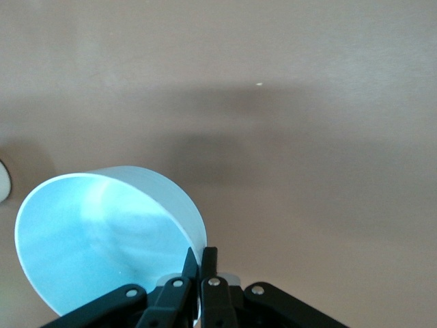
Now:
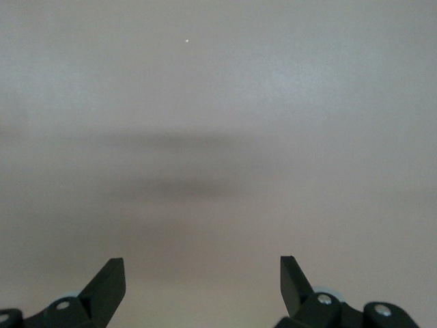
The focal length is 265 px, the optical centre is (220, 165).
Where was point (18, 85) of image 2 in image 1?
[50, 142]
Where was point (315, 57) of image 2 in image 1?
out of view
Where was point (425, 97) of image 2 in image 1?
out of view
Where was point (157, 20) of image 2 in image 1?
[210, 60]
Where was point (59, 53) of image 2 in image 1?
[89, 105]
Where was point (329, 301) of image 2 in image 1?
on the gripper
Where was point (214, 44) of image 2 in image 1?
[295, 94]
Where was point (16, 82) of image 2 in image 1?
[47, 138]
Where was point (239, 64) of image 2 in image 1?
[336, 124]
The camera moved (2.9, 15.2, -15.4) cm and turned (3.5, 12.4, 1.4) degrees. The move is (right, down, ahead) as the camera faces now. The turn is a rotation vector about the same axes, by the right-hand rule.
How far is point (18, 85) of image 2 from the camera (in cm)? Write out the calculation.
Match in image 1: (50, 142)
Lens distortion: small
With the camera's turn undone = (50, 142) rotated by (-3.5, -12.4, -1.4) degrees = (-45, 161)
Shift in y = 161 - 85 = 76 px
Pixels from centre = 161 - 165 = -4 px
Depth = (focal length * move down - pixels from centre * move ahead) / shift = (265 * 15.2 - (-4) * (-15.4)) / 76 = (4028 - 61.6) / 76 = 3966.4 / 76 = 52.2 cm
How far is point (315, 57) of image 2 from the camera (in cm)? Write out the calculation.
Match in image 1: out of view, so can't triangulate
Estimated depth ≈ 46.2 cm
